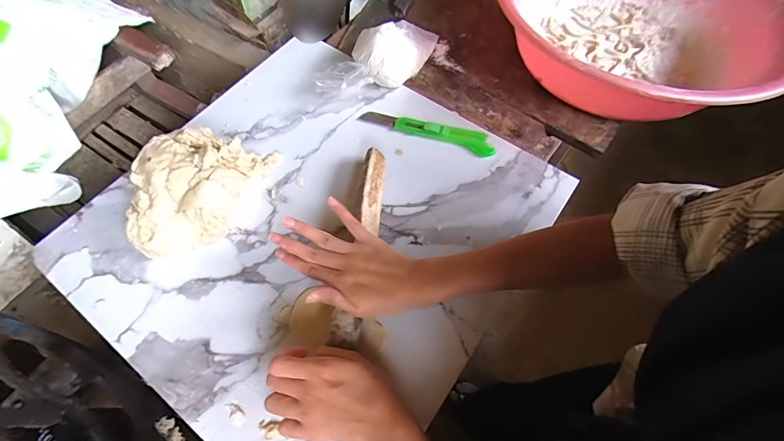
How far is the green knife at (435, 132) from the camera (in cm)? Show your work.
Edges: (367, 112), (495, 153)
Real span parallel to the image plane: about 18.9 cm
Apparent span = sqrt((495 - 367)^2 + (153 - 112)^2) = 134 px
Focal length: about 370 px
Depth = focal length * real span / apparent span = 370 * 18.9 / 134 = 52.2 cm
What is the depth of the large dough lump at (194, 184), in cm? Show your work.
Edges: (133, 160), (280, 160)
Real span parallel to the image plane: about 17.8 cm
Apparent span = 280 - 133 = 147 px
Depth = focal length * real span / apparent span = 370 * 17.8 / 147 = 44.8 cm
